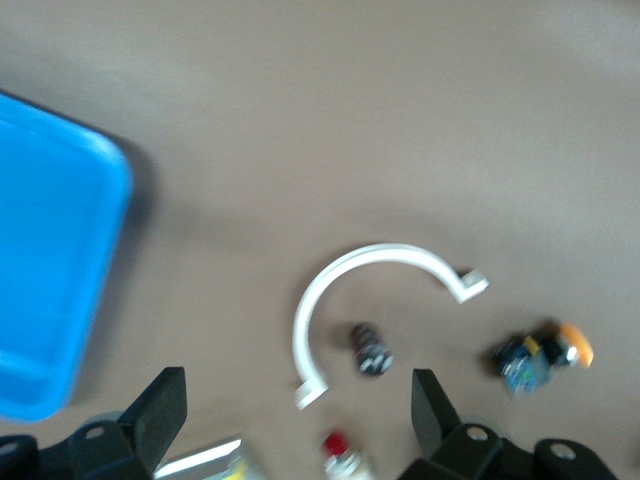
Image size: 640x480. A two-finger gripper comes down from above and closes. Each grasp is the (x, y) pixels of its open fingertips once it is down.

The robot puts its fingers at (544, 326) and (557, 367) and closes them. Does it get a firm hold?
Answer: Yes

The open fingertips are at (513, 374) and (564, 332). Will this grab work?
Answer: No

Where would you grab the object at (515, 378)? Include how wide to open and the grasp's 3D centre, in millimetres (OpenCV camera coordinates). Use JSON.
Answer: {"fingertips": [[539, 393], [544, 314]], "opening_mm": 84, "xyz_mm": [209, 106, 368]}

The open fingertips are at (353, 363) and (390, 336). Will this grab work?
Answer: Yes

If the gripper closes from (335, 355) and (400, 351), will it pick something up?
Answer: Yes

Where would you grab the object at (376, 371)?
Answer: [[333, 347], [402, 345]]

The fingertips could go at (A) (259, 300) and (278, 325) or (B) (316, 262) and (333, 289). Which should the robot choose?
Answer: B

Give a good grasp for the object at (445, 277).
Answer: [[326, 252], [345, 279]]

